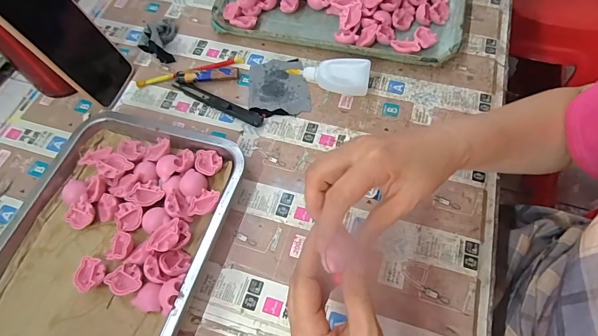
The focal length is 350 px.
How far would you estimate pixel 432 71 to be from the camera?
17.87 inches

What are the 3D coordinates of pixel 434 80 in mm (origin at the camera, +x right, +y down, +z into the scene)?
(172, -110, 450)

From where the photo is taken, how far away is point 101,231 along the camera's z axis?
0.374 m

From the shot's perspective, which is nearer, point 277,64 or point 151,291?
point 151,291

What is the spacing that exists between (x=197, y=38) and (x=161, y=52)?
2.40 inches

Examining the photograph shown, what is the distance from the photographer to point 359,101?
44.2 cm

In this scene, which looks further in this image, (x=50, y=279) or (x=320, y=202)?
(x=50, y=279)

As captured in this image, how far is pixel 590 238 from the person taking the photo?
245 mm

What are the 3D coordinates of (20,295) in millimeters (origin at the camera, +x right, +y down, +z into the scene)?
(-272, 125, 347)

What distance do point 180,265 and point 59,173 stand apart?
18.9cm

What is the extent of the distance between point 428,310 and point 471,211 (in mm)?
113

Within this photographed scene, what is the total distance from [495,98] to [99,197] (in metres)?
0.472

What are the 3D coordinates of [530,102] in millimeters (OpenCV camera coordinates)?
(221, -63, 340)

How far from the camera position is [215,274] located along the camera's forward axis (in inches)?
13.89

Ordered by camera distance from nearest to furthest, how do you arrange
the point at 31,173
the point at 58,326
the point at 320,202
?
the point at 320,202, the point at 58,326, the point at 31,173

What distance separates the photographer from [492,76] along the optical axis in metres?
0.444

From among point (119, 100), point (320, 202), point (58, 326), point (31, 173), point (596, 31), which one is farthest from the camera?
point (596, 31)

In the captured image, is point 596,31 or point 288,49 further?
point 596,31

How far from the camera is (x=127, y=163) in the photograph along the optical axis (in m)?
0.389

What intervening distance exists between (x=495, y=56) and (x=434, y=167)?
296mm

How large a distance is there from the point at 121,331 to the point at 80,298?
55mm

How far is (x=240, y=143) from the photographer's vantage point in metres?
0.427

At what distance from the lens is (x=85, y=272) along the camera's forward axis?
1.130 ft
